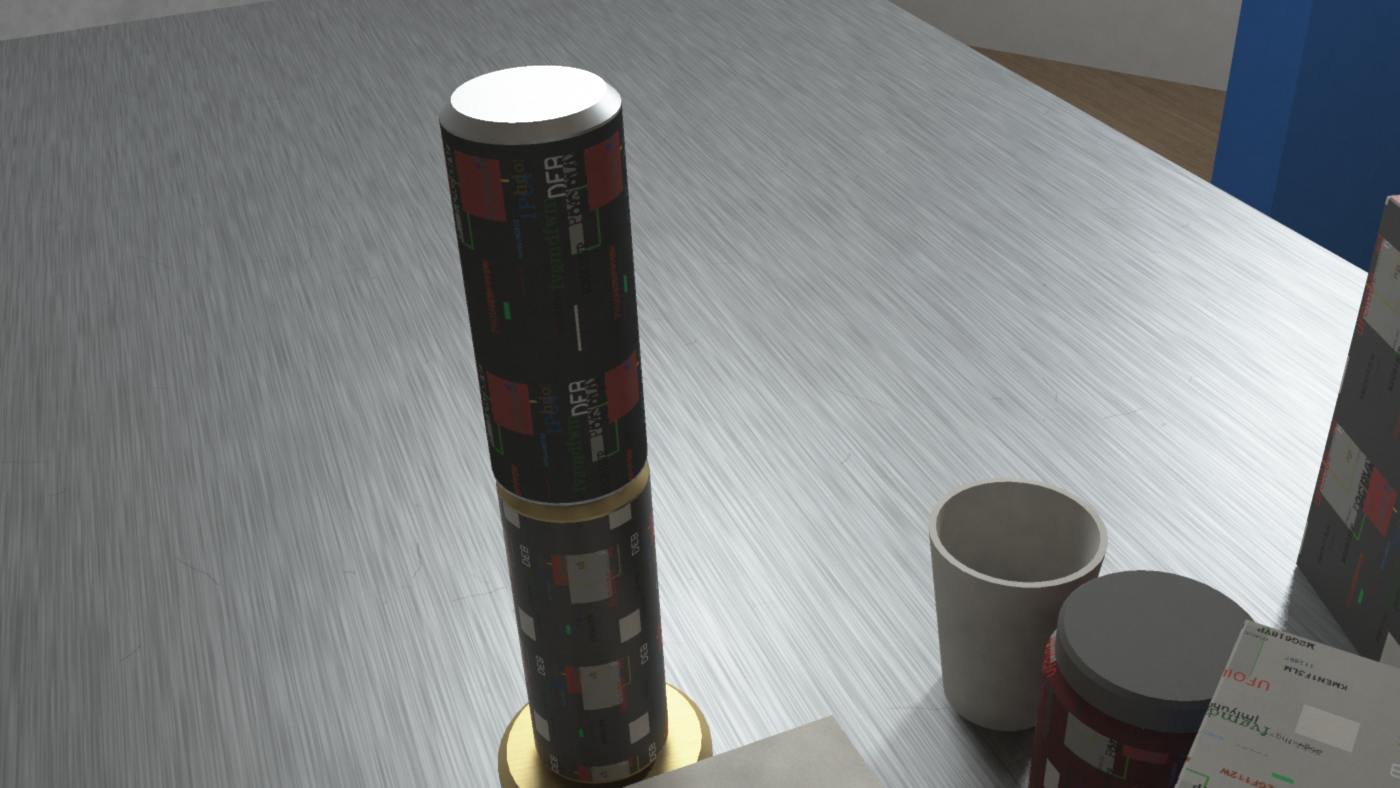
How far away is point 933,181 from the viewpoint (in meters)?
1.060

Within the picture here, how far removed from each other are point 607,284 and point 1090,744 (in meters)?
0.237

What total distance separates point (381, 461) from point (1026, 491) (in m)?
0.368

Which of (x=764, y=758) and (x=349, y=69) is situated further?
(x=349, y=69)

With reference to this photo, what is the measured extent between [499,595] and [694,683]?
0.377 ft

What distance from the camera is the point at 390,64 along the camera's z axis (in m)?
1.334

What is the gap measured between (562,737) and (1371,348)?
0.373 metres

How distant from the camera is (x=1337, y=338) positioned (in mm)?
846

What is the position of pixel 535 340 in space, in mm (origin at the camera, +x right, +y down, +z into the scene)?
(-49, -16, 417)

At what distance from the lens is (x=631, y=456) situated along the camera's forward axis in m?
0.455

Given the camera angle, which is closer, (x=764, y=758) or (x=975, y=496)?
(x=764, y=758)

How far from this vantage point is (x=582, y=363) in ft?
1.391

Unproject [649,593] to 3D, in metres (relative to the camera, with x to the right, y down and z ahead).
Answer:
(-0.018, 0.071, 0.495)

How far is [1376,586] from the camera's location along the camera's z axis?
600 millimetres

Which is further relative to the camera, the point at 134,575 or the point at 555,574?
the point at 134,575

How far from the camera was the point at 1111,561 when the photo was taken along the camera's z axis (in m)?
0.681

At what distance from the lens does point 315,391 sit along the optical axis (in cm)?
84.3
